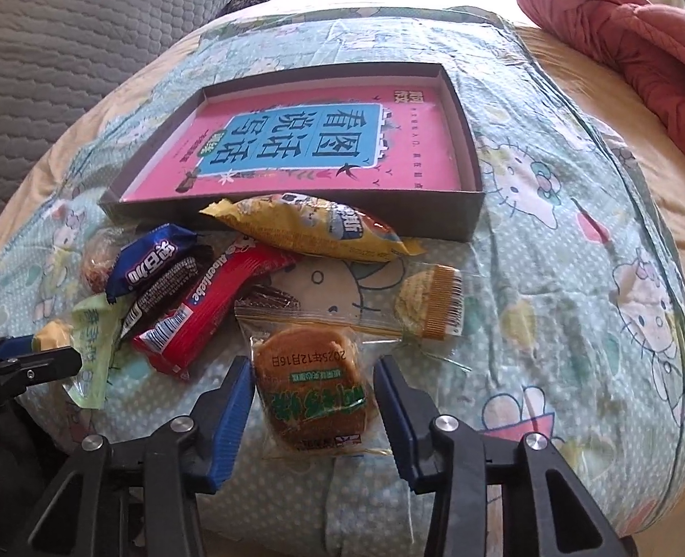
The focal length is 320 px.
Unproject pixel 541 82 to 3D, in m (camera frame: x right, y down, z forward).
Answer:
(0.286, -0.271, 0.310)

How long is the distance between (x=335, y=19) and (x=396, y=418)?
0.720m

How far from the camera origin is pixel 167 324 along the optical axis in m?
0.144

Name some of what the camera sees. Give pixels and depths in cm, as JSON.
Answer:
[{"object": "turquoise cartoon-print quilt", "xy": [575, 283], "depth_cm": 15.4}]

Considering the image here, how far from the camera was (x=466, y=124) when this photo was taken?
0.666 feet

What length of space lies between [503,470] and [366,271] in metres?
0.133

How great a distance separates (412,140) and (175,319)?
0.724 feet

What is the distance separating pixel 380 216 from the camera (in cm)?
18.1

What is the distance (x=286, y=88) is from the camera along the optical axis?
325 millimetres

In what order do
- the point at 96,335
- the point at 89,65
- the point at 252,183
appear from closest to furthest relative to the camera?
the point at 96,335 → the point at 252,183 → the point at 89,65

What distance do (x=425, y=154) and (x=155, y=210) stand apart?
0.212 m

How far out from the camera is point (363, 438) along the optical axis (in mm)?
119

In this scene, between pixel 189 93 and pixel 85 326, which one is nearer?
pixel 85 326

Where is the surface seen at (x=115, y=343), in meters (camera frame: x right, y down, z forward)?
(-0.141, 0.041, 0.156)

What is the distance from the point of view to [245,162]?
0.251m

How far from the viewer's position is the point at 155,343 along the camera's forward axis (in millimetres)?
141

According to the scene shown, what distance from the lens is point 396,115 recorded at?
0.267m

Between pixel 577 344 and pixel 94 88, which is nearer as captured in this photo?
pixel 577 344
